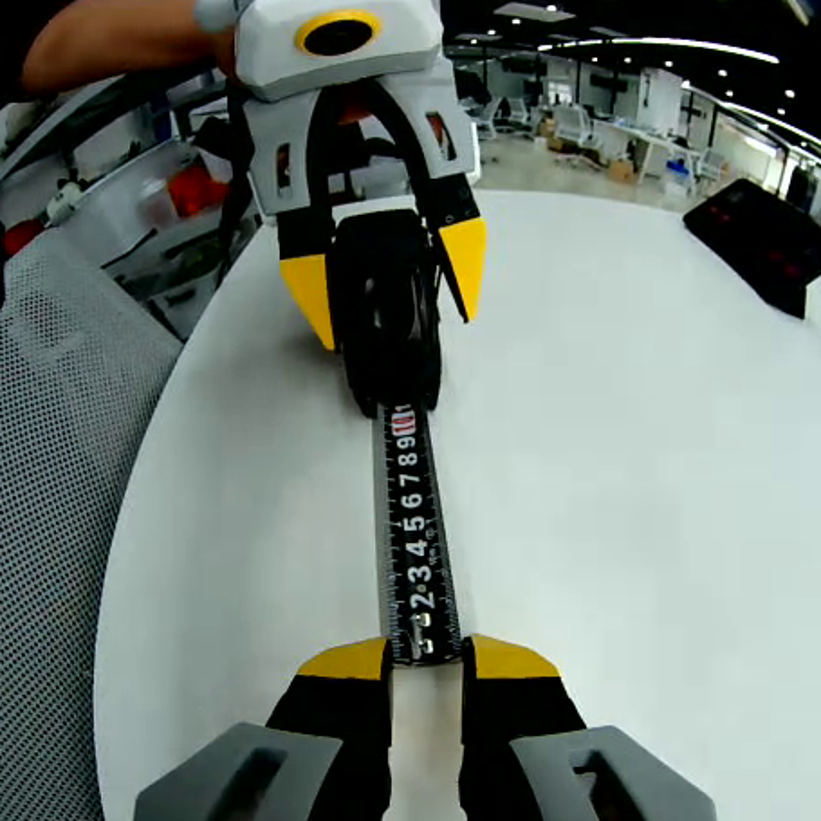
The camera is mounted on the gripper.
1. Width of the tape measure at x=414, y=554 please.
The real width of the tape measure at x=414, y=554 is roughly 0.9 in.
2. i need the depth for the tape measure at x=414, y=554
In camera coordinates, the tape measure at x=414, y=554 has a depth of 5.3 in.
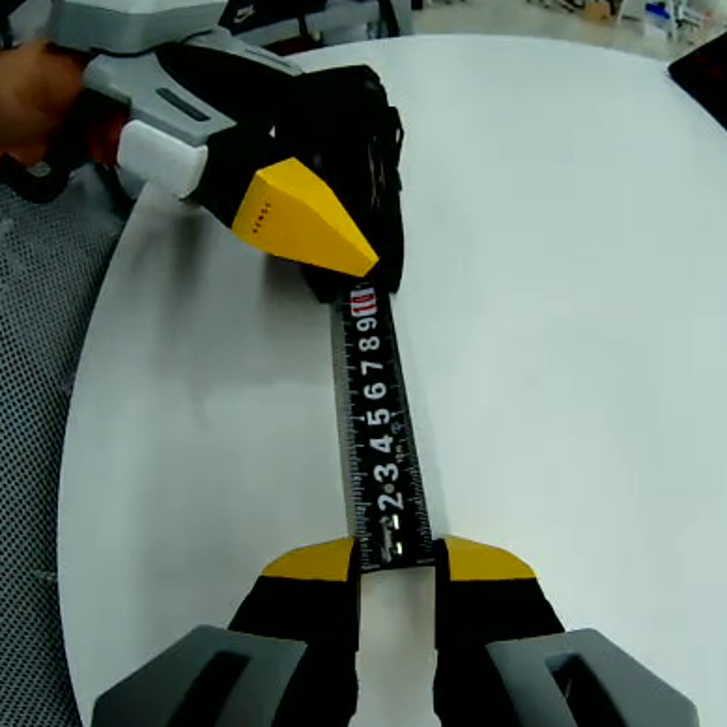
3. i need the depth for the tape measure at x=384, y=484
In camera coordinates, the tape measure at x=384, y=484 has a depth of 4.4 in.
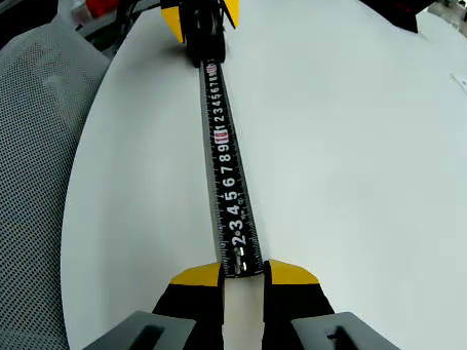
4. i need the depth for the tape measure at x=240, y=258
In camera coordinates, the tape measure at x=240, y=258 has a depth of 4.6 in.
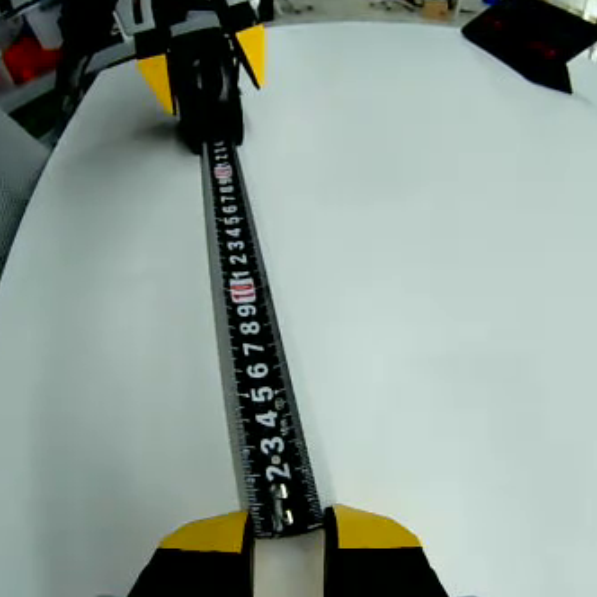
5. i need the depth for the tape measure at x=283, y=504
In camera coordinates, the tape measure at x=283, y=504 has a depth of 4.6 in.
